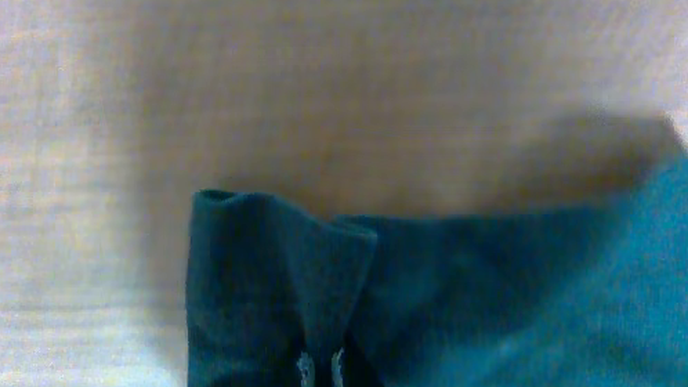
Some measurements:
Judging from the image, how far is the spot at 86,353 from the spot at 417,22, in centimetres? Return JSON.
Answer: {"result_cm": 10.0}
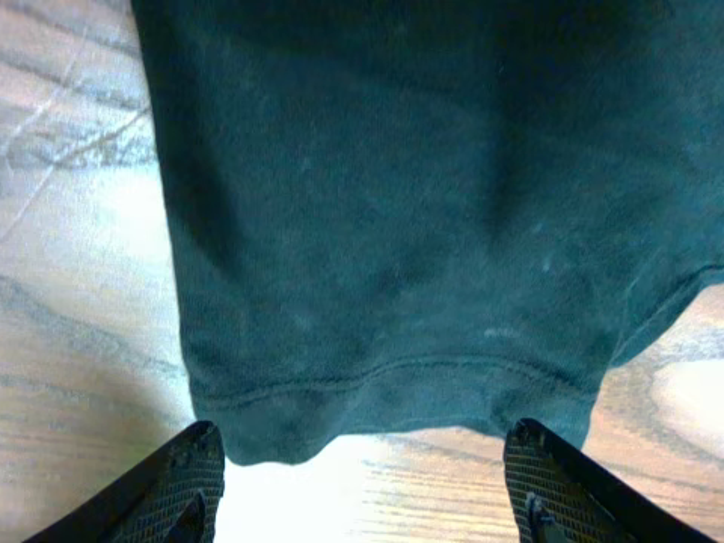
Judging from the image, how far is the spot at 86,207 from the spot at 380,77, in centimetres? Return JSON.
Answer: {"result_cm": 6.8}
